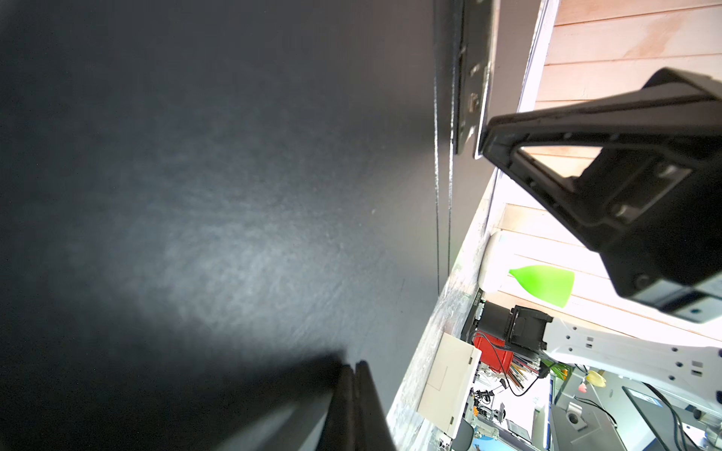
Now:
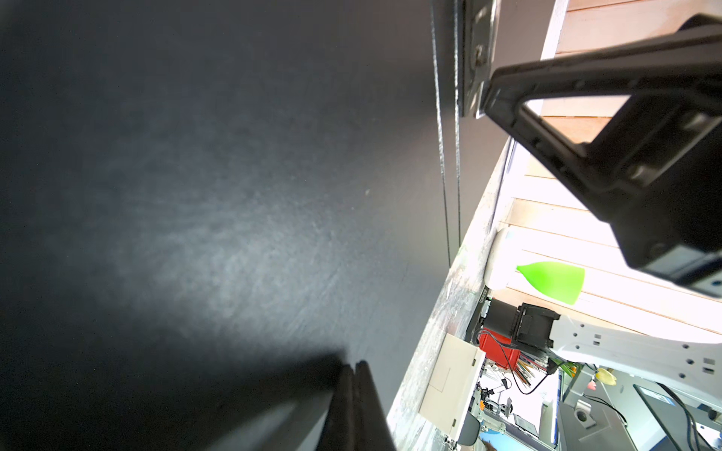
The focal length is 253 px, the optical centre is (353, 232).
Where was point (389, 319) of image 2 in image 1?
[394, 311]
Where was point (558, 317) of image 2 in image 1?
[551, 319]
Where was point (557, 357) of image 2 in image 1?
[549, 358]
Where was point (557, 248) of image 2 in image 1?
[548, 252]
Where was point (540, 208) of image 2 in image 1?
[531, 213]
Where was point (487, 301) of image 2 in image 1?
[481, 304]
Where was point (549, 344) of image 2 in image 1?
[543, 346]
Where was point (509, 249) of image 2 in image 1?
[501, 253]
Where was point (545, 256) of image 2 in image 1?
[536, 260]
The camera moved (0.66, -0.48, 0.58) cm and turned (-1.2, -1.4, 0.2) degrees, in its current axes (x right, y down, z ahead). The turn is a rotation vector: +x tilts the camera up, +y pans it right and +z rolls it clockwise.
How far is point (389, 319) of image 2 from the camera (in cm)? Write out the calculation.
Match in image 1: (394, 311)
Lens distortion: small
With the camera's turn undone = (394, 311) rotated by (1.2, 1.4, -0.2) degrees = (400, 305)
Parallax in y = 305 - 319 = -14 px
Pixels from centre = 305 - 232 = 73 px
Depth = (focal length × move down - pixels from centre × move ahead) / parallax = (253 × (-0.48) - 73 × 0.58) / (-14) = (-121.44 - 42.34) / (-14) = -163.78 / (-14) = 11.7 cm
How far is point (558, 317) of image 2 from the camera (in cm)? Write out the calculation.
Match in image 1: (551, 319)
Lens distortion: small
With the camera's turn undone = (551, 319) rotated by (1.2, 1.4, -0.2) degrees = (560, 314)
Parallax in y = 314 - 317 = -3 px, too small to triangulate
Estimated depth ≈ 44.8 cm
